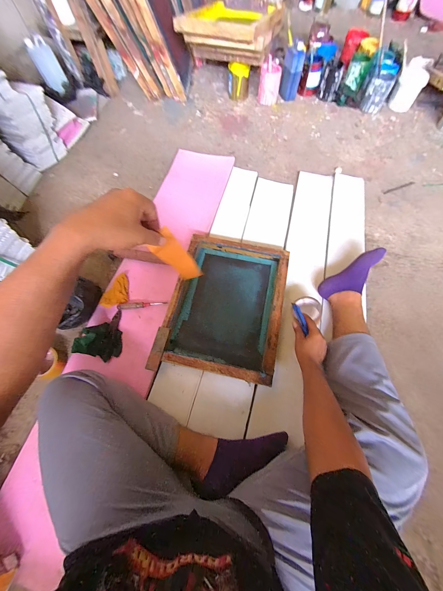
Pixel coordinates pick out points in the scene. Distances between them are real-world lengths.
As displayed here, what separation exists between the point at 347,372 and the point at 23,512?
33.53 inches

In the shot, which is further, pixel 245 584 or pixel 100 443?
pixel 100 443

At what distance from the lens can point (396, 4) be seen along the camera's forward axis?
1323mm

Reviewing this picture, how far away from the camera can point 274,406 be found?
617mm

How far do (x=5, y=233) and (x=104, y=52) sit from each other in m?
1.03

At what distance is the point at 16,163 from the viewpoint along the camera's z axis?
0.90 metres

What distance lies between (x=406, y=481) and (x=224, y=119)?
57.01 inches

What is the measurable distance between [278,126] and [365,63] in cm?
46.9

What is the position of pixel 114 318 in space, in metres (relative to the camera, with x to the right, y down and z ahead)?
(-0.351, 0.076, 0.735)

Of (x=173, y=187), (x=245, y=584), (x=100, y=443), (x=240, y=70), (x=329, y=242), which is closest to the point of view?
(x=245, y=584)

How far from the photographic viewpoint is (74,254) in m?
0.27

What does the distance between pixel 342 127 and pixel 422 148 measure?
0.35 metres

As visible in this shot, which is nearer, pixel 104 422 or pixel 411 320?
pixel 104 422

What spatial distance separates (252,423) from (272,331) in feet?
0.85

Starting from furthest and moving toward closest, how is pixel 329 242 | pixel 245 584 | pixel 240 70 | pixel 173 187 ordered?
1. pixel 240 70
2. pixel 173 187
3. pixel 329 242
4. pixel 245 584

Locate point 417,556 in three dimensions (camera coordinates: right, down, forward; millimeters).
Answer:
(444, 591, 508)

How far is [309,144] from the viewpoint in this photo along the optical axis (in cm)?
104.9

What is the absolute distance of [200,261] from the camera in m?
0.84

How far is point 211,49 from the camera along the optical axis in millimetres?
1009

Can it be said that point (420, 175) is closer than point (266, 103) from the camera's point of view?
Yes

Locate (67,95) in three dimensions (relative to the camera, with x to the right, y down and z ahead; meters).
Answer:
(-0.762, -0.990, 1.110)

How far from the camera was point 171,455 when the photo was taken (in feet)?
1.72

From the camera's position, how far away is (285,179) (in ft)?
3.16
